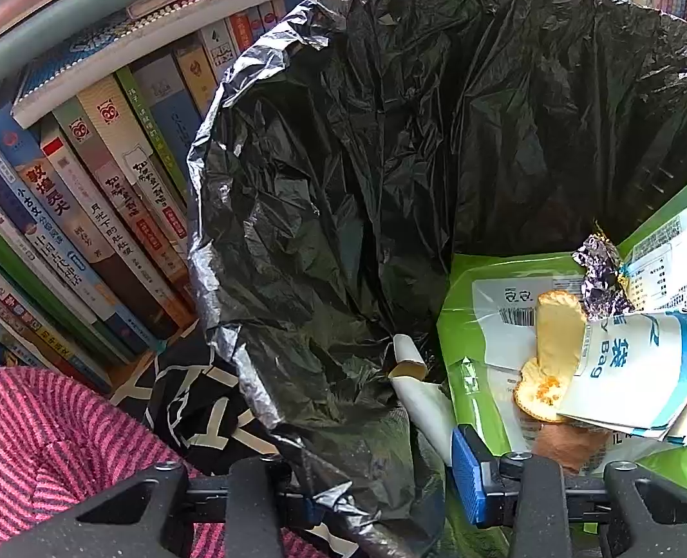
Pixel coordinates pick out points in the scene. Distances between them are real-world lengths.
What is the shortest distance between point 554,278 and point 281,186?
19.4cm

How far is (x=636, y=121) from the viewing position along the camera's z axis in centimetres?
22.4

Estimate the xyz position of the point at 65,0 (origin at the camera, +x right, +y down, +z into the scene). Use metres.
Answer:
(-0.146, -0.144, 0.185)

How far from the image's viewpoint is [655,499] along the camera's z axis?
0.232ft

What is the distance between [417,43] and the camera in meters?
0.21

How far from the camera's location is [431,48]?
0.22m

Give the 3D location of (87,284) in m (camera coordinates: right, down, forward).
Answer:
(-0.183, 0.001, 0.308)

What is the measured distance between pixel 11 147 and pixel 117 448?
0.573 ft

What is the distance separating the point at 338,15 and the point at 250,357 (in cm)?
14.6

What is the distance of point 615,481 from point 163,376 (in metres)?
0.33

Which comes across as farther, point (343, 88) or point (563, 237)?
point (563, 237)

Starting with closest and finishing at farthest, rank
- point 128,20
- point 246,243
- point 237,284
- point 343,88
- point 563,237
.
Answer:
1. point 237,284
2. point 246,243
3. point 343,88
4. point 128,20
5. point 563,237

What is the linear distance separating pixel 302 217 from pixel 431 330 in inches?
6.13

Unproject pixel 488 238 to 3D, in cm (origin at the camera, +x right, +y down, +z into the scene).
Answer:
(9.2, -2.7, 29.7)

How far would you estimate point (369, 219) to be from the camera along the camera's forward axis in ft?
0.72

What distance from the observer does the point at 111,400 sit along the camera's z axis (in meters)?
0.35

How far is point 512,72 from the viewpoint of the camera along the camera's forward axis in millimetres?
233

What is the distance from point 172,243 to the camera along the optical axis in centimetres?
33.1

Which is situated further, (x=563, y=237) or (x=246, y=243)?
(x=563, y=237)

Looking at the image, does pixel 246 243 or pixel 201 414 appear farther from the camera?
pixel 201 414

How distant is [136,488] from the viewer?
0.08 metres

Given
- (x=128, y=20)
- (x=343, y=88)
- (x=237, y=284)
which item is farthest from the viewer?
(x=128, y=20)

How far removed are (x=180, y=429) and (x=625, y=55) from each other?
370mm
